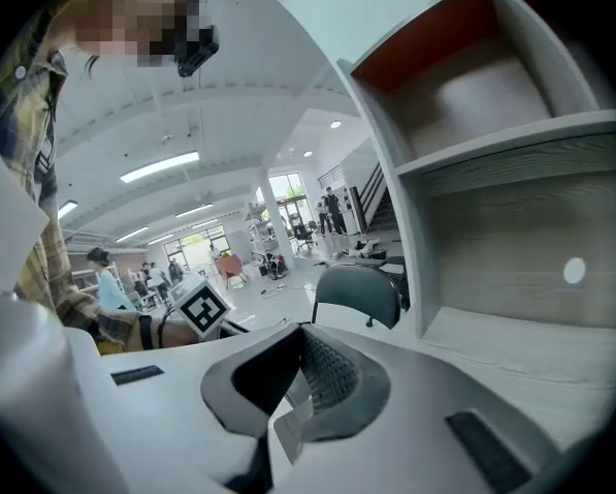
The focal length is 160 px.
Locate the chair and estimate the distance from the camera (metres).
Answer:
[359,287], 0.590 metres

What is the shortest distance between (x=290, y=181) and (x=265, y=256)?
90.89 inches

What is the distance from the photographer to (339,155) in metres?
4.213

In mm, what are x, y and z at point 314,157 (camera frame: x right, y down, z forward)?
(199, -2657, 4227)

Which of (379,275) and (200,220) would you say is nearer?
(379,275)

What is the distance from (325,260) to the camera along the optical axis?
2744 millimetres

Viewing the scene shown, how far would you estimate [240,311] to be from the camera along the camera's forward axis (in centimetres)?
230.8

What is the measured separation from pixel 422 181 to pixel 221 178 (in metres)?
4.015

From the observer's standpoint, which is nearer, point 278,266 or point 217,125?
point 217,125

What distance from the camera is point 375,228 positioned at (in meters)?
3.951

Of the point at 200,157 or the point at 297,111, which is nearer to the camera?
the point at 297,111

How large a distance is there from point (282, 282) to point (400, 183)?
308.5 cm

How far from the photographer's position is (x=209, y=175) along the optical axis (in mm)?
2777

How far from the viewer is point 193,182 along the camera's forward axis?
9.184 feet

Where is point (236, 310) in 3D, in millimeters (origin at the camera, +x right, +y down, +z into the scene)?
(-1196, 1079, 2372)

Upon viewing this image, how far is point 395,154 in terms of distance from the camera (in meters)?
0.227

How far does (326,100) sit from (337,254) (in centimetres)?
249.9

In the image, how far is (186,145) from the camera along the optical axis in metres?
1.778
